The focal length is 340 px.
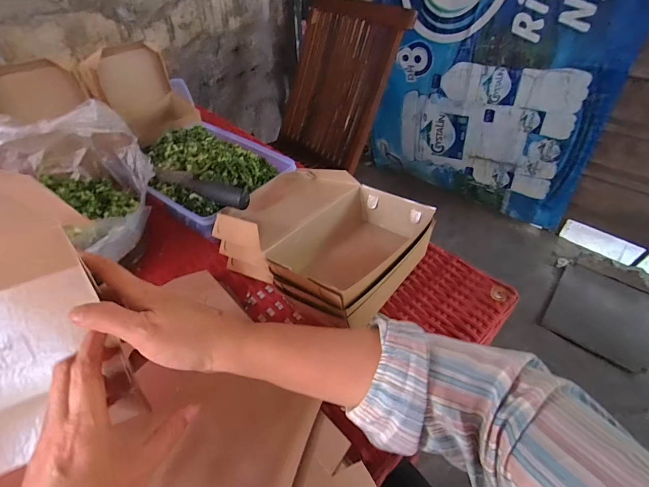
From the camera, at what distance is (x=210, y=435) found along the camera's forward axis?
0.31m

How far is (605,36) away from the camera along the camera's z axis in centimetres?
101.5

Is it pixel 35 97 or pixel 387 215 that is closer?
pixel 387 215

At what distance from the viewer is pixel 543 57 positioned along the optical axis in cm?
115.3

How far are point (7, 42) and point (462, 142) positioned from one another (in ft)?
5.20

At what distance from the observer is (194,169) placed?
1.734 ft

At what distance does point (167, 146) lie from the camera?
0.56 meters

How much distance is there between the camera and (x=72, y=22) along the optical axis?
0.98 metres

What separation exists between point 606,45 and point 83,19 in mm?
1536

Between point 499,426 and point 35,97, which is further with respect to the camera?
point 35,97

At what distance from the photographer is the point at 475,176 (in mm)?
1615

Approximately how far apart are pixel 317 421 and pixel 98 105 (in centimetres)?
44.6

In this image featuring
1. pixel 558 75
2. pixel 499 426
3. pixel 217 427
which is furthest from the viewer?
pixel 558 75

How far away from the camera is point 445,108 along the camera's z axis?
1472mm

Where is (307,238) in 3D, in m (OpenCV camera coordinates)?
(-0.021, -0.006, 0.416)

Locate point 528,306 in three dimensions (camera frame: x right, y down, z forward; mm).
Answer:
(747, 229, 1255)

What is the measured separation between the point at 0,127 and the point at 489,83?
4.724ft

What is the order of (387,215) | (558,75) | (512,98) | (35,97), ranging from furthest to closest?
(512,98), (558,75), (35,97), (387,215)

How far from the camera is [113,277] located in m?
0.26

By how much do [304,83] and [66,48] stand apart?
73.7 cm

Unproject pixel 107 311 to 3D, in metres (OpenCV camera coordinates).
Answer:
(-0.153, 0.048, 0.242)

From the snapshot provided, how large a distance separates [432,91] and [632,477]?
4.938 ft
